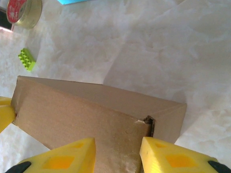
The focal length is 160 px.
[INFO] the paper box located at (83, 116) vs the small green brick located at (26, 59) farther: The small green brick.
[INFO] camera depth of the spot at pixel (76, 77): 33.3 cm.
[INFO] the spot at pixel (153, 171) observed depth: 7.5 cm.
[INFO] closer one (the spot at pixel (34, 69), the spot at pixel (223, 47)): The spot at pixel (223, 47).
